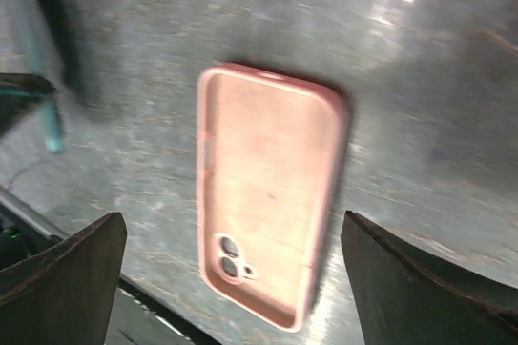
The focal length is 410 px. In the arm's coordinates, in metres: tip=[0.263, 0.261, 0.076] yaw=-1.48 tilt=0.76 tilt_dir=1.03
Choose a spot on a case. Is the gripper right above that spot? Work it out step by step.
Case: at (269, 192)
Going straight down, the gripper lands at: (317, 160)
Gap right in the picture ≈ -0.028 m
Gap up in the picture ≈ -0.027 m
Picture right, in the arm's axes = (cos(yaw), sin(yaw)) = (cos(-1.48), sin(-1.48)) = (0.091, -0.996)
Picture up, in the arm's axes = (-sin(yaw), cos(yaw)) = (0.996, 0.091)
Move = gap right · picture right + gap up · picture up = -0.028 · (0.091, -0.996) + (-0.027) · (0.996, 0.091) = (-0.029, 0.025) m
Goal = tip + move = (0.263, 0.261) + (-0.029, 0.025) = (0.234, 0.286) m
Distance to move = √((-0.029)² + 0.025²) = 0.038 m
Lined up (within 0.02 m)? 0.038 ≥ 0.02, so no
